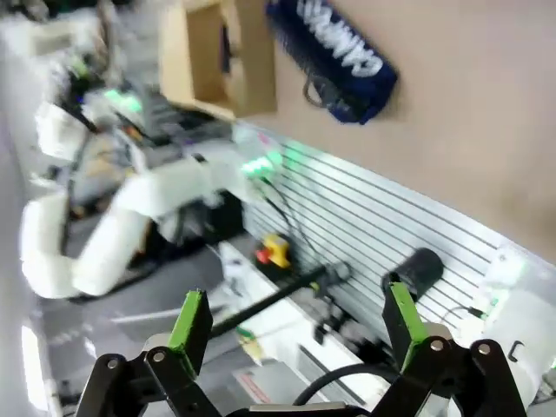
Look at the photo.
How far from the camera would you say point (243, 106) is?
51.1 cm
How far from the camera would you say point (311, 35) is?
35.4 cm
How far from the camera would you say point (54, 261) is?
65.8 cm
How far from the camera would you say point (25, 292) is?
266.3 cm
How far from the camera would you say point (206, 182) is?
79.9 cm
